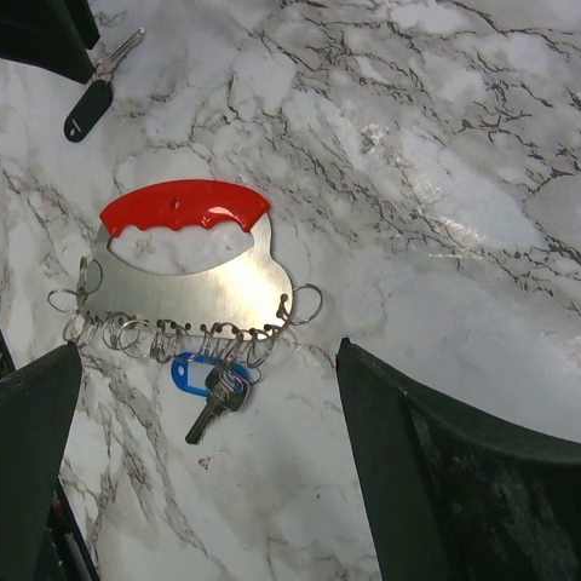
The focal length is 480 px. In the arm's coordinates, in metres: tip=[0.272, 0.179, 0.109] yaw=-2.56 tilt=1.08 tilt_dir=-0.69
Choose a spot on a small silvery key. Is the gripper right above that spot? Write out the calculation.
Small silvery key: at (96, 99)
Going straight down, the gripper lands at: (310, 355)
Gap right in the image ≈ -0.142 m
Gap up in the image ≈ 0.171 m
Image right, in the arm's axes = (cos(yaw), sin(yaw)) = (cos(-2.56), sin(-2.56)) = (-0.836, -0.549)
Image up, in the arm's axes = (-sin(yaw), cos(yaw)) = (0.549, -0.836)
Move = gap right * image right + gap up * image up = -0.142 * (-0.836, -0.549) + 0.171 * (0.549, -0.836) = (0.213, -0.065) m
New position = tip + move = (0.272, 0.179) + (0.213, -0.065) = (0.485, 0.114) m
Distance to move = sqrt(0.213^2 + (-0.065)^2) = 0.223 m
Lined up (within 0.02 m)? 0.223 >= 0.02, so no
